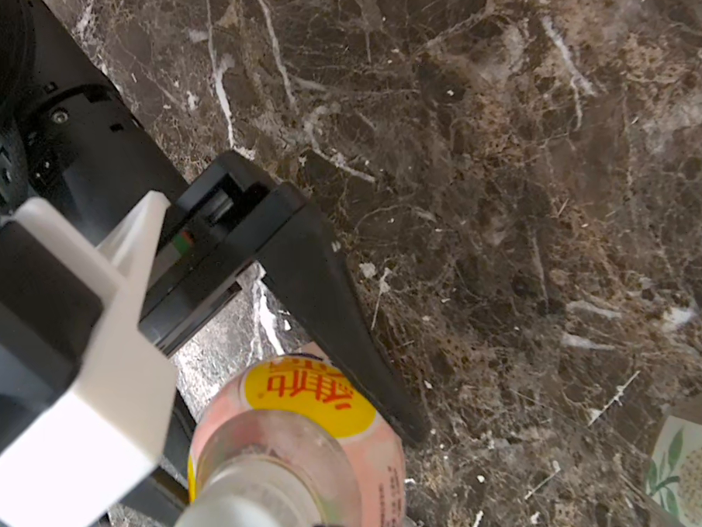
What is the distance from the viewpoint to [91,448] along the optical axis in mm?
76

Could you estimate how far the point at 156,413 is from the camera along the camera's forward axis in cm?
8.7

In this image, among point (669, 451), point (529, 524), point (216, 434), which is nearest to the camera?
point (216, 434)

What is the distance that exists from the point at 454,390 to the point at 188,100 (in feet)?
0.772

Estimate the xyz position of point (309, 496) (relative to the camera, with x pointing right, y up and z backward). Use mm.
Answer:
(-11, -50, -122)

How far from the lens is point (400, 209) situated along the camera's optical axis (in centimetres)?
32.1

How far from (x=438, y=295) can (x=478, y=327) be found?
26 millimetres

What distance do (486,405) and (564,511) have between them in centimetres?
5.9

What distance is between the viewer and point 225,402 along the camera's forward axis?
0.152m

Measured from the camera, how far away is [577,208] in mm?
315

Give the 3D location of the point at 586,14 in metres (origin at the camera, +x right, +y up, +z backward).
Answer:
(0.119, 0.125, -0.321)

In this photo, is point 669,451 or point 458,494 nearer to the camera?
point 669,451

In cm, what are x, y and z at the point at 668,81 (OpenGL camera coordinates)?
(15.4, 8.7, -31.6)

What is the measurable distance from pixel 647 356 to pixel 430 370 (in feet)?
0.334

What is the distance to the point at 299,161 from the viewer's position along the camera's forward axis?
0.327 m

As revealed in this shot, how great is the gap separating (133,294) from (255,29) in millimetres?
276

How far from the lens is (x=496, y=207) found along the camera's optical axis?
1.042ft

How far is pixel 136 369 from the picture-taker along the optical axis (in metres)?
0.088

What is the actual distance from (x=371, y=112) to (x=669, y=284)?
17.2cm

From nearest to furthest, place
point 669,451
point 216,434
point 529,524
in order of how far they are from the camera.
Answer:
point 216,434 < point 669,451 < point 529,524

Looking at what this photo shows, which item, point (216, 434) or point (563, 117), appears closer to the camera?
point (216, 434)

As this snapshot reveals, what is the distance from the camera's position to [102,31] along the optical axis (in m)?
0.345

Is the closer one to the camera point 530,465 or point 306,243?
point 306,243
